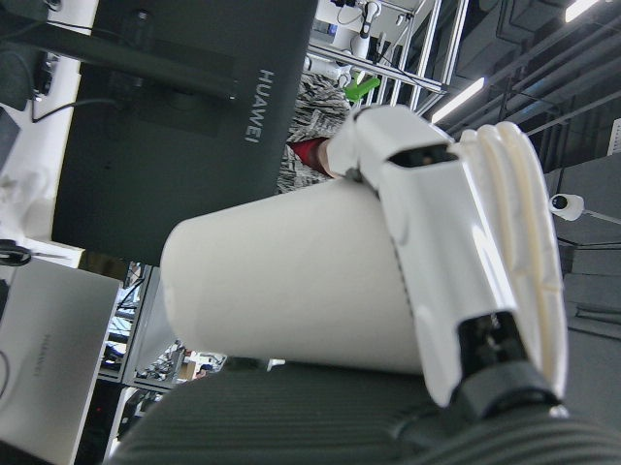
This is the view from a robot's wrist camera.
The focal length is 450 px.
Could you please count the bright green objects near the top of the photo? There is one bright green object near the top.
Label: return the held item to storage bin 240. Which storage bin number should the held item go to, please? The held item should go to storage bin 240.
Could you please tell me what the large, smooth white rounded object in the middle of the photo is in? It is in the grip of the robot's gripper.
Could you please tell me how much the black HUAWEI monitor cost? Sorry, the photo can't show that.
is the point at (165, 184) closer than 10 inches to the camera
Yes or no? No.
